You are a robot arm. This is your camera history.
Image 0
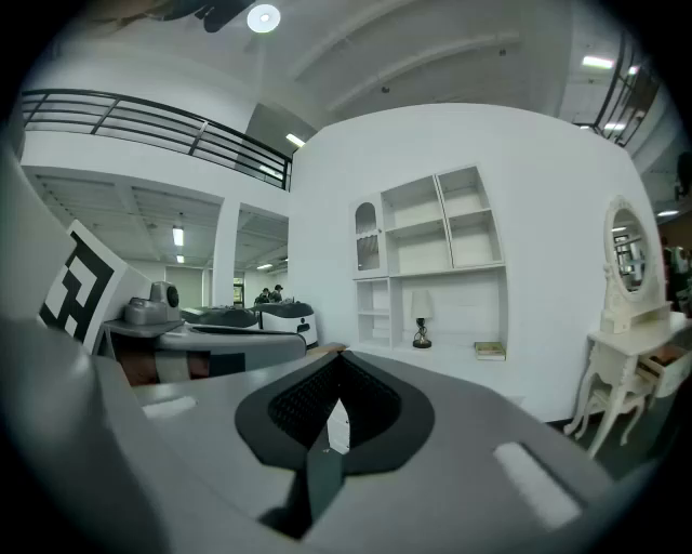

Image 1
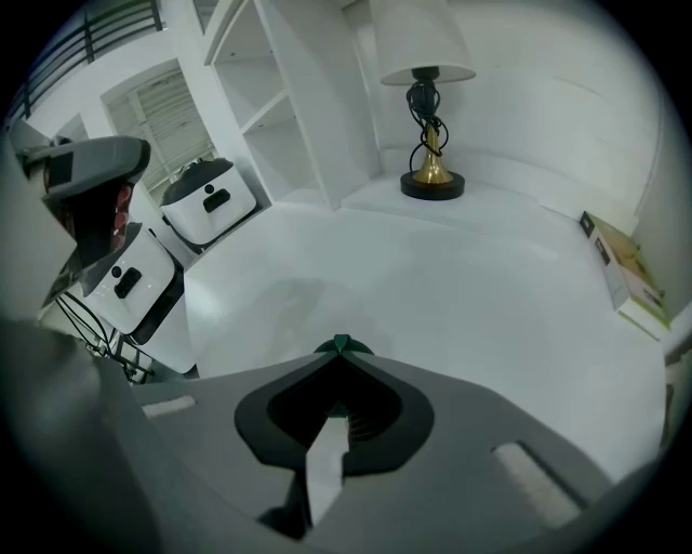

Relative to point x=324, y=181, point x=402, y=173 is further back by 83mm.
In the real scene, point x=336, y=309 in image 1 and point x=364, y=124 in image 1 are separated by 421mm, point to point.
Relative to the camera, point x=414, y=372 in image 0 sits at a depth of 76mm.
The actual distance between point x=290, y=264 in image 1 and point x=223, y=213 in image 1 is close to 879mm.
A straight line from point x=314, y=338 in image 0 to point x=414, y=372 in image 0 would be 1659mm long.
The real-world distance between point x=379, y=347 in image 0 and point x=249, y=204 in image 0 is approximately 2246mm.
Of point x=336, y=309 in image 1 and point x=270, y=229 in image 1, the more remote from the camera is point x=270, y=229 in image 1.
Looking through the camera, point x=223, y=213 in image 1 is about 795mm away.
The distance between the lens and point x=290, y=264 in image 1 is 257mm.
